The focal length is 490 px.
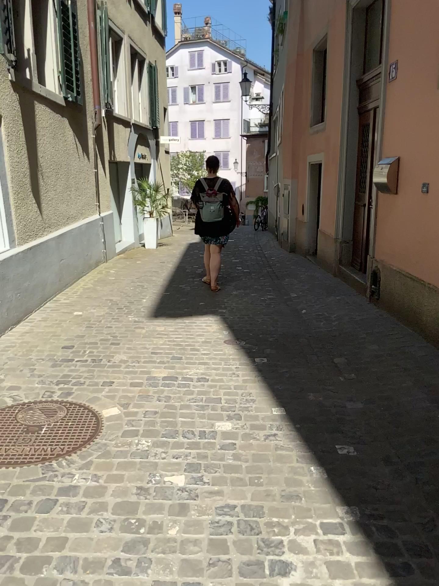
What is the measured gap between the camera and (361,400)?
9.71 feet

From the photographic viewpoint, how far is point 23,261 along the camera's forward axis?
4.38 m

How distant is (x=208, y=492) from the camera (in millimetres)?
2072

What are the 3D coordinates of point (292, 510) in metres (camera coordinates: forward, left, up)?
(1.97, -0.29, -0.88)

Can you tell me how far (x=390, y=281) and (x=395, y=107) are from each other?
62.8 inches

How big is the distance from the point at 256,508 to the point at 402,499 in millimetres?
628

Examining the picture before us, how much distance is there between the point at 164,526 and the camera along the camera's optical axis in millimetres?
1855

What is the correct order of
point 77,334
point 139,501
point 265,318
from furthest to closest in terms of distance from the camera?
1. point 265,318
2. point 77,334
3. point 139,501

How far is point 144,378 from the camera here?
129 inches

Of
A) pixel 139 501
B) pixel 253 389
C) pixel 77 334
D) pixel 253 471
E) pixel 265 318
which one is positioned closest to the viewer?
pixel 139 501

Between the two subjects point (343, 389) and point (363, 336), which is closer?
point (343, 389)

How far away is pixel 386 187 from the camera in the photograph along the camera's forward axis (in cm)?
467

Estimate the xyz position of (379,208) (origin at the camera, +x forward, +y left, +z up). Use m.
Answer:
(4.86, -1.59, 0.83)

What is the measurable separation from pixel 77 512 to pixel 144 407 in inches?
37.5

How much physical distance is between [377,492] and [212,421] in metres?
0.94

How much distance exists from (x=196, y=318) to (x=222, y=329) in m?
0.42

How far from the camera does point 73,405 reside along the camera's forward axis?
112 inches

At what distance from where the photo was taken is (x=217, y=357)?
12.2ft

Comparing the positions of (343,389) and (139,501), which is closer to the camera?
(139,501)

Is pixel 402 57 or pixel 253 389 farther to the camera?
pixel 402 57

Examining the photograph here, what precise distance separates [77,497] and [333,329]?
115 inches

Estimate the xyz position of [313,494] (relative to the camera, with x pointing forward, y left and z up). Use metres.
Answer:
(2.08, -0.40, -0.86)

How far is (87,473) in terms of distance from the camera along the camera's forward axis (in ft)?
7.12
